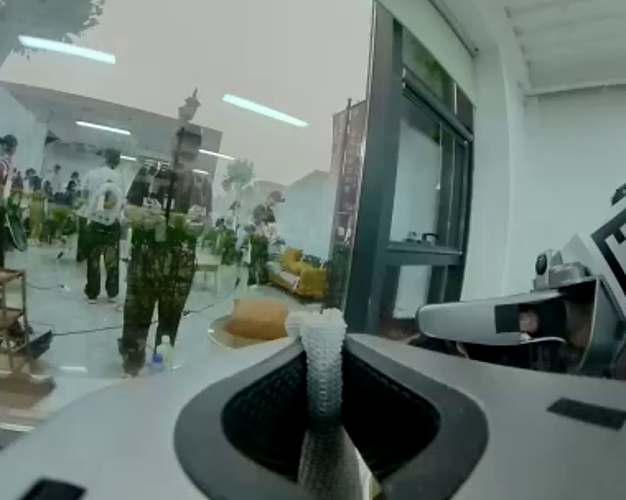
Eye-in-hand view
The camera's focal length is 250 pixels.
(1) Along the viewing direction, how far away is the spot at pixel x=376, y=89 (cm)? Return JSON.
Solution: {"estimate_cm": 90.2}
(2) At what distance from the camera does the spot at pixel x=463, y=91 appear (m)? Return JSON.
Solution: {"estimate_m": 1.199}
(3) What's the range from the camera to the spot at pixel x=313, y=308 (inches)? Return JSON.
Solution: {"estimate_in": 41.7}
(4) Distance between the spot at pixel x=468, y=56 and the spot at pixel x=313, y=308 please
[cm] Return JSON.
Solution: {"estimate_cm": 193.7}
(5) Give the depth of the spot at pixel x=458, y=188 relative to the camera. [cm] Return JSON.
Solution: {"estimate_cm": 142.2}
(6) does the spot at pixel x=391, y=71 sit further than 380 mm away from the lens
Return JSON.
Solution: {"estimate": true}
